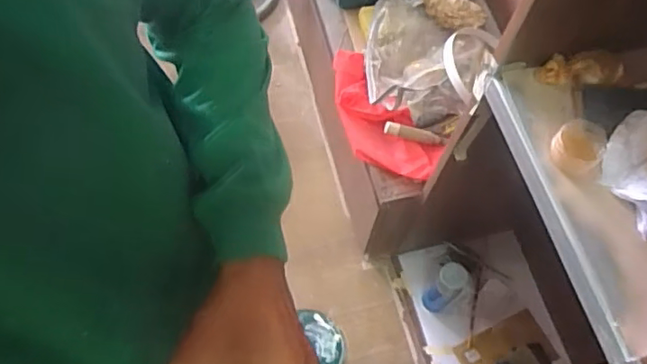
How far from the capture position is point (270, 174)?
0.39m

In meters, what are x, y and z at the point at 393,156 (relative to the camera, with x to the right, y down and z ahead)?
(0.150, -0.055, 1.225)

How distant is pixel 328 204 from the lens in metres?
1.64

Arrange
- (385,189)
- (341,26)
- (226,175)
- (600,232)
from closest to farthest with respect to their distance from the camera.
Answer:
1. (226,175)
2. (600,232)
3. (385,189)
4. (341,26)

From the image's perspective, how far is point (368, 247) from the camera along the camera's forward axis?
5.182ft

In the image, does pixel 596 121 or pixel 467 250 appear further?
pixel 467 250

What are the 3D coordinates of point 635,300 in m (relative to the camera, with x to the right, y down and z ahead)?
(0.375, 0.142, 0.684)

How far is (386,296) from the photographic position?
59.83 inches

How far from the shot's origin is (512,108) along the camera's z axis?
0.80 meters

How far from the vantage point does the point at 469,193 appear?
1483 mm

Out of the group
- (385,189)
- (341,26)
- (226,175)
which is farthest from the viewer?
(341,26)

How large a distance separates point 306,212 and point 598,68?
1011 mm

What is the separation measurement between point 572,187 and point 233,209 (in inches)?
20.13

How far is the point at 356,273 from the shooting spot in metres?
1.56

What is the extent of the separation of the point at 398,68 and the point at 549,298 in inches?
27.54

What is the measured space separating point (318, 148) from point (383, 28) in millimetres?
488

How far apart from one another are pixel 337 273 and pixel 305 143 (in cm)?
40.8

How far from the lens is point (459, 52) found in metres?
1.32

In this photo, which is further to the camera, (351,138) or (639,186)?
(351,138)

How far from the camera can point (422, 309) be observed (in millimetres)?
1476

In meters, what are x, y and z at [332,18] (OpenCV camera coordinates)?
(0.024, -0.411, 1.430)

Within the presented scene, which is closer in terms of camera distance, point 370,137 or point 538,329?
point 370,137

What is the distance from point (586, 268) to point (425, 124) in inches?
24.30
